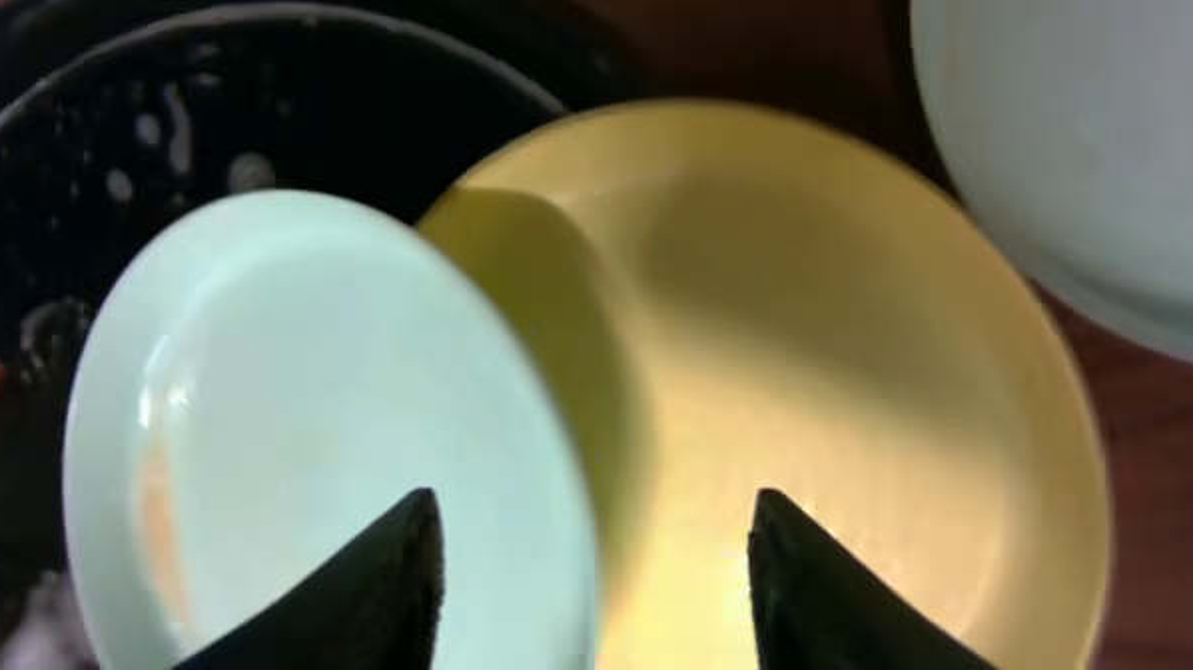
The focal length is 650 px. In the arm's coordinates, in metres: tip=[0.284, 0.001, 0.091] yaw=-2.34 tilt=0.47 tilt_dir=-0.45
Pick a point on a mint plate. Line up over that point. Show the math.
Mint plate: at (318, 431)
Going straight down, the gripper lands at: (642, 434)
Error right in the image ≈ -0.099 m
Error up in the image ≈ -0.001 m
Image right, in the arm's axes = (cos(yaw), sin(yaw)) = (cos(-2.34), sin(-2.34)) = (-0.696, -0.718)
Image up, in the arm's axes = (-sin(yaw), cos(yaw)) = (0.718, -0.696)
Move = error right × image right + error up × image up = -0.099 × (-0.696, -0.718) + (-0.001) × (0.718, -0.696) = (0.068, 0.072) m
New position = tip + move = (0.284, 0.001) + (0.068, 0.072) = (0.352, 0.073) m
Distance to move = √(0.068² + 0.072²) = 0.099 m
Lined up before moving (within 0.02 m)? 0.099 ≥ 0.02, so no
